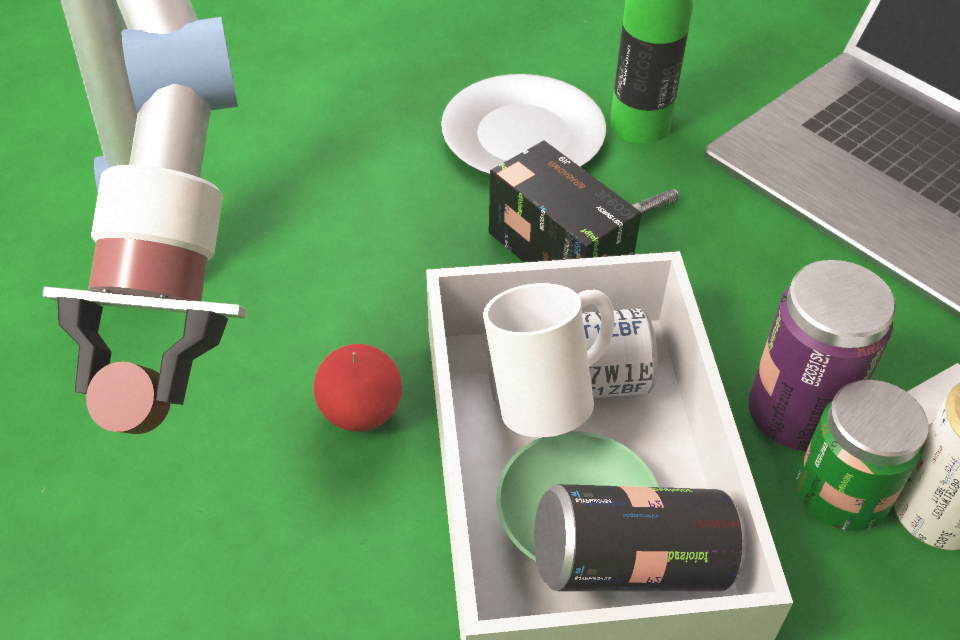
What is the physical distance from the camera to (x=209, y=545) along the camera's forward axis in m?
0.762

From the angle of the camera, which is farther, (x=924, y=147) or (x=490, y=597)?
(x=924, y=147)

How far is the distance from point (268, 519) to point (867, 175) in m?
0.628

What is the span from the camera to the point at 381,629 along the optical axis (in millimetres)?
723

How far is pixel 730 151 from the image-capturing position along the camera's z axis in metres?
1.029

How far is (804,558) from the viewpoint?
76.1 cm

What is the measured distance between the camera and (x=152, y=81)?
0.622 metres

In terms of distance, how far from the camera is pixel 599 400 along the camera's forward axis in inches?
33.30

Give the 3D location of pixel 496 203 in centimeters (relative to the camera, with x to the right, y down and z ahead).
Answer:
(1.4, -10.0, 93.2)

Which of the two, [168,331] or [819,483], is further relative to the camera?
[168,331]

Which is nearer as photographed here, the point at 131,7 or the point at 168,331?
the point at 131,7

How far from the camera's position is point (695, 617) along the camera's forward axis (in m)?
0.658

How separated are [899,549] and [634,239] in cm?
31.5

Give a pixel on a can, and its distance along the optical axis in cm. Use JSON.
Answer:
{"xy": [638, 539], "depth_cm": 66.1}

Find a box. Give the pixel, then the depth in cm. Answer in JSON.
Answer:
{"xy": [557, 209], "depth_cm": 88.1}

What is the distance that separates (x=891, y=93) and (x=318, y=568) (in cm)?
74.2

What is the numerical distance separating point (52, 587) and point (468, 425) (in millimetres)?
314

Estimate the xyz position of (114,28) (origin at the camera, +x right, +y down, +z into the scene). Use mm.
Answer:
(-262, -209, 774)

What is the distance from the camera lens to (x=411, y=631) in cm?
72.2
